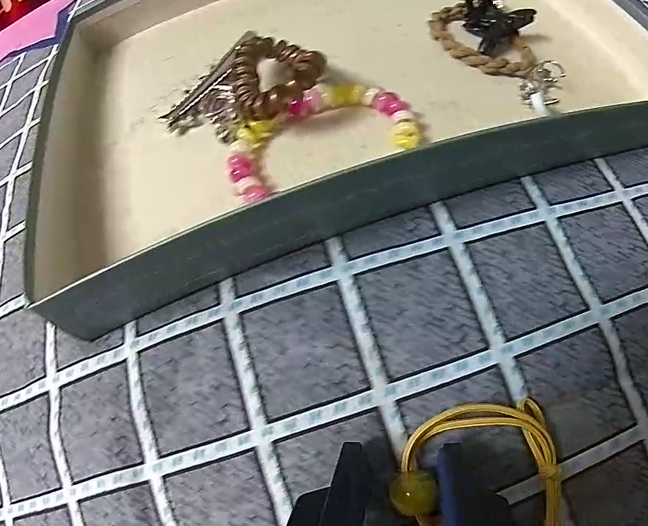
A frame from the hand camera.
Operator: Tell me the distance from the camera to the grey tray at (x=369, y=188).
A. 4.5 cm
B. 13.6 cm
C. 7.9 cm
D. 2.6 cm
Robot: B. 13.6 cm
Operator: Which is closer to where the photo was taken from, the black clip at (x=492, y=25) or the point at (x=208, y=266)?
A. the black clip at (x=492, y=25)
B. the point at (x=208, y=266)
Robot: B. the point at (x=208, y=266)
Operator: Which is nearer to the camera, would you say: the point at (x=183, y=462) or the point at (x=91, y=236)?
A. the point at (x=91, y=236)
B. the point at (x=183, y=462)
Robot: B. the point at (x=183, y=462)
Operator: Depth of the point at (x=618, y=397) from the viewer?
A. 6.6 cm
B. 36.2 cm
C. 11.6 cm
D. 20.5 cm
Robot: C. 11.6 cm
Operator: What's the z-distance of the point at (x=563, y=191) from the camera?
A. 10.9 cm
B. 15.5 cm
Robot: B. 15.5 cm
Operator: How far into the scene is the point at (x=227, y=311), counting from the camera?
A. 147.7 cm
B. 68.4 cm
C. 14.7 cm
D. 31.6 cm
Robot: C. 14.7 cm
